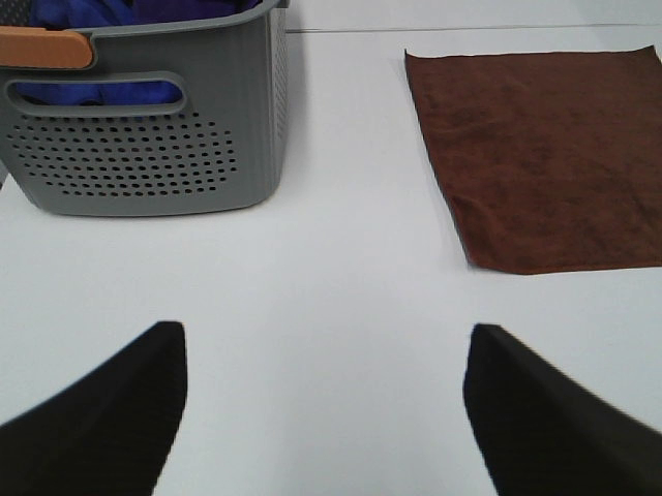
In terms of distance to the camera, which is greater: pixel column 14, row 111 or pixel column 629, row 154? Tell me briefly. Farther: pixel column 629, row 154
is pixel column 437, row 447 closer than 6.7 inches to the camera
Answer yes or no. no
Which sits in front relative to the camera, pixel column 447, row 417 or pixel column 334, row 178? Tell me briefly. It looks like pixel column 447, row 417 is nearer.
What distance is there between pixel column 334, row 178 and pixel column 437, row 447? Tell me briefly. It comes to 10.5 inches.
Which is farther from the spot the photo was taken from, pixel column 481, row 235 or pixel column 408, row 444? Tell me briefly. Probably pixel column 481, row 235.
